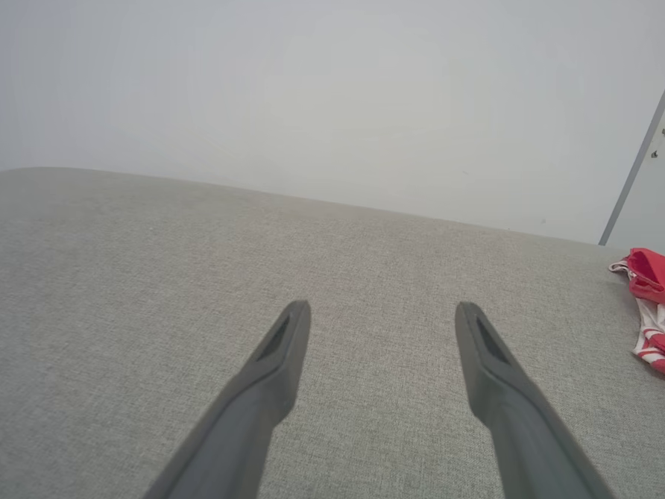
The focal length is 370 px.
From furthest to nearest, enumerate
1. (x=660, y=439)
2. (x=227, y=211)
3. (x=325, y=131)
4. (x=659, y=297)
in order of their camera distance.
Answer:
(x=325, y=131) > (x=227, y=211) > (x=659, y=297) > (x=660, y=439)

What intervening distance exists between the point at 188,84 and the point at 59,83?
286 mm

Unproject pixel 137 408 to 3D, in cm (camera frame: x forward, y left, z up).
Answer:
(22.2, 11.0, -9.1)

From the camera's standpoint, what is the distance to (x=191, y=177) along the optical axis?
29.77 inches

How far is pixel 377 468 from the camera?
0.187 meters

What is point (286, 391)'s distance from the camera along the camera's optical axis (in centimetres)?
8.5

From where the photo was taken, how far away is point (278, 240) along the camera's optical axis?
0.369 m

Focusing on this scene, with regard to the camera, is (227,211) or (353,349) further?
(227,211)

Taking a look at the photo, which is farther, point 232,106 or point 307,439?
point 232,106

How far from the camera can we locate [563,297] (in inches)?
11.83

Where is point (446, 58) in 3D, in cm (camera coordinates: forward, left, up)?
(52.3, -16.8, 28.2)

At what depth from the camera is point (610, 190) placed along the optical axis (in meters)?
0.540

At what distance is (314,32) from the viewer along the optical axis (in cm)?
56.2

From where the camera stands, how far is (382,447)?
196 millimetres

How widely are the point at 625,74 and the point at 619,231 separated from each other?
0.297 metres

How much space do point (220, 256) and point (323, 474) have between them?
21.2 centimetres

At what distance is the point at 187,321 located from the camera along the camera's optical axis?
275mm

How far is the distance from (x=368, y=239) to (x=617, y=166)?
0.448 meters

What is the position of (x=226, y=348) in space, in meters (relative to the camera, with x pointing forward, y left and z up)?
(0.254, 0.069, -0.066)

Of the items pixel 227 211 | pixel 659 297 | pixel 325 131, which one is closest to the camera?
pixel 659 297

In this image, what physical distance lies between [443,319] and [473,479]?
0.377 feet

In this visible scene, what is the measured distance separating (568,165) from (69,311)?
0.644 metres

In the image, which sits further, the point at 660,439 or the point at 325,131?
the point at 325,131
